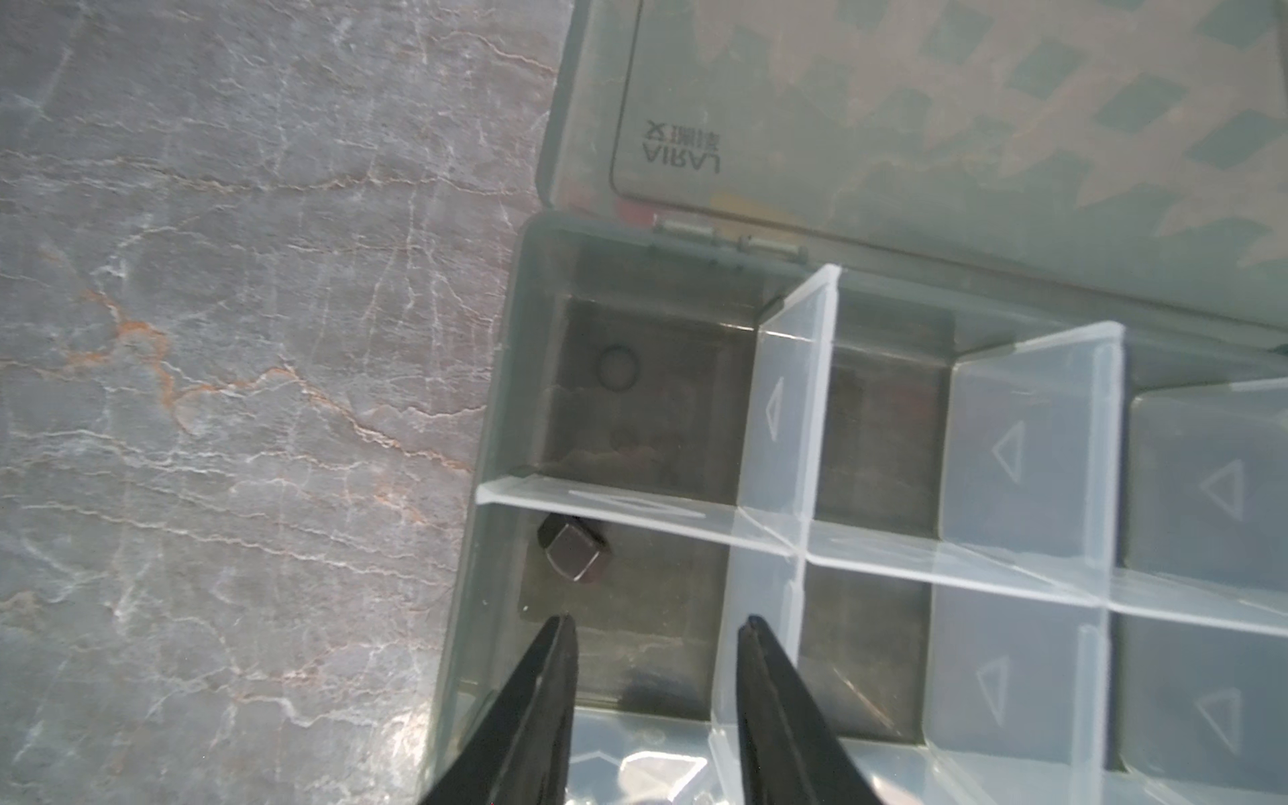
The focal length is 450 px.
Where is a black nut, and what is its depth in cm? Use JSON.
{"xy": [579, 555], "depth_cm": 14.2}
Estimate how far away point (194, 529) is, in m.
0.144
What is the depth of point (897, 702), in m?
0.153
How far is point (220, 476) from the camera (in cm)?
14.6
